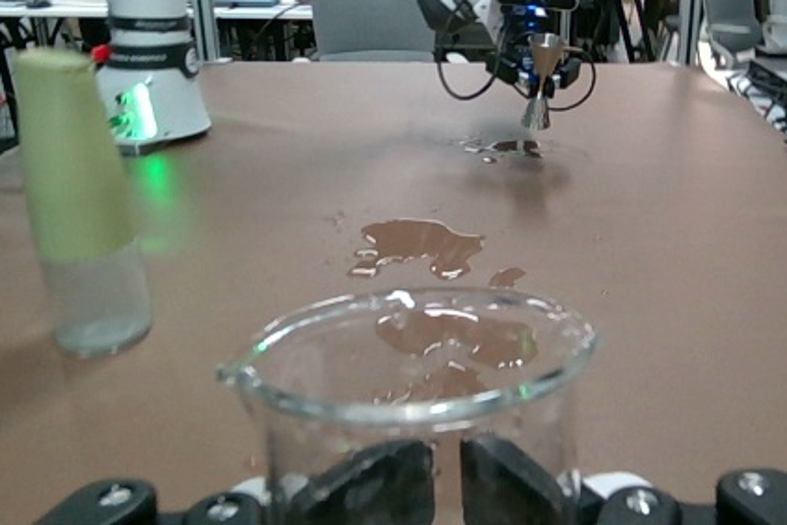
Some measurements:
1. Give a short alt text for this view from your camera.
Gripper holding a glass beaker near spilled liquid
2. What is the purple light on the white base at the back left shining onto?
The light is green, and it shines onto the table.
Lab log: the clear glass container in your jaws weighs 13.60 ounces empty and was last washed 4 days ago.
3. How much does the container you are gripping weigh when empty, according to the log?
13.60 ounces
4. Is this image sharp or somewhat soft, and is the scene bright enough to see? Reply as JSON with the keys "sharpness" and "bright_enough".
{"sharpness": "somewhat soft", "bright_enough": true}
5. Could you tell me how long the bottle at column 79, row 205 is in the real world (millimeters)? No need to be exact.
About 240 millimetres.
